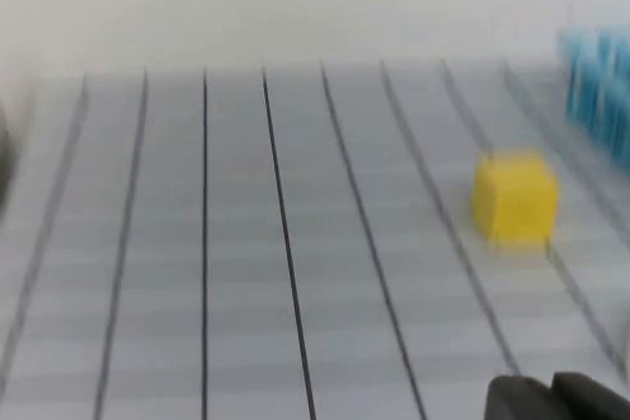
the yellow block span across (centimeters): 5.2
